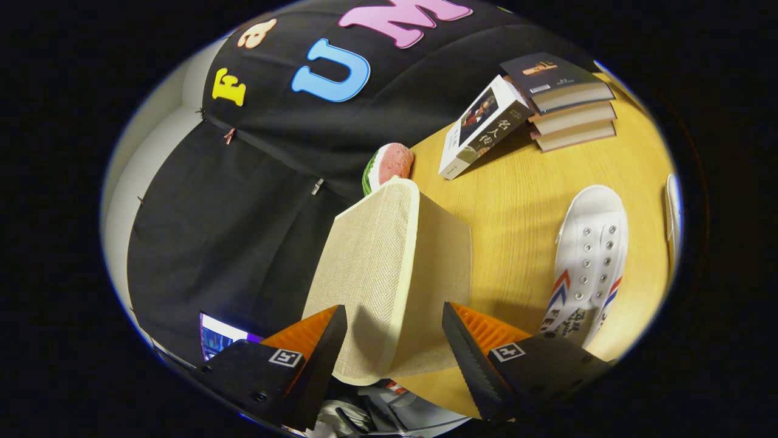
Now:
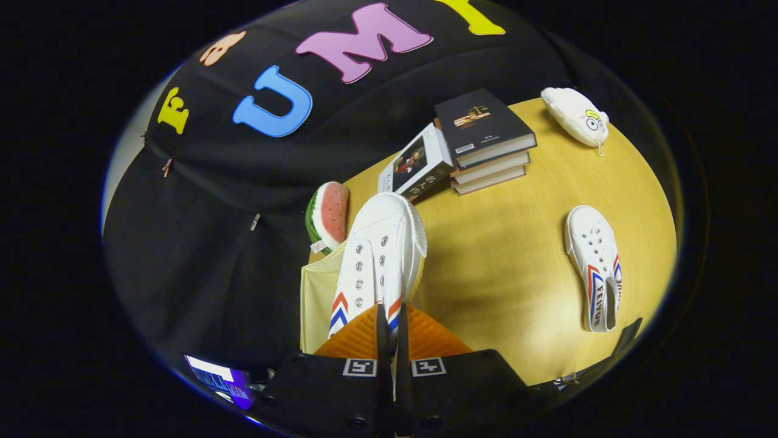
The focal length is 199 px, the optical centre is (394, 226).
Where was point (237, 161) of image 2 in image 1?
[298, 127]
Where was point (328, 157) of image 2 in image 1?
[395, 120]
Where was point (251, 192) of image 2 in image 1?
[315, 158]
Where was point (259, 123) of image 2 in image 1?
[318, 89]
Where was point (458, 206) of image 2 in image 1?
[542, 165]
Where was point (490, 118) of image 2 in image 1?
[558, 69]
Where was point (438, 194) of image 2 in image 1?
[516, 151]
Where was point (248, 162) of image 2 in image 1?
[310, 127]
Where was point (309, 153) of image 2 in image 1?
[374, 116]
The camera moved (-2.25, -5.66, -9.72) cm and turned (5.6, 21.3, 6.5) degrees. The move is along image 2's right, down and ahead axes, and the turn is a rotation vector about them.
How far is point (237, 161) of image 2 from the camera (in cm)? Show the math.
Same point in image 1: (298, 127)
Lens distortion: too large to triangulate
Estimated depth: about 68.5 cm
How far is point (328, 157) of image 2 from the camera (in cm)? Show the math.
Same point in image 1: (395, 120)
Lens distortion: too large to triangulate
Estimated depth: about 75.8 cm
